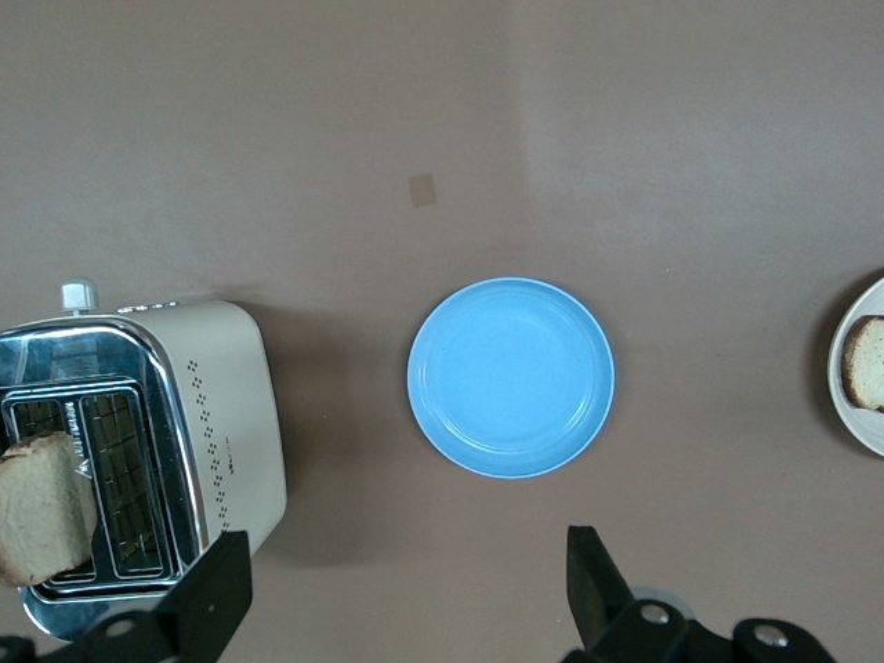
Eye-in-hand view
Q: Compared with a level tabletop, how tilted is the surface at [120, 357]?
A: 0 deg.
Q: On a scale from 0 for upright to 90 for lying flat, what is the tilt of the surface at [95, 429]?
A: 70 deg.
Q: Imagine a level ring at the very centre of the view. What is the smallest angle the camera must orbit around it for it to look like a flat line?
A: 81 deg.
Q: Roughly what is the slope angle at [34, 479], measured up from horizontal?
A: 71 deg.
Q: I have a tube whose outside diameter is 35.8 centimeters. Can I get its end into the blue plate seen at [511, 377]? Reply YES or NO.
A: NO.
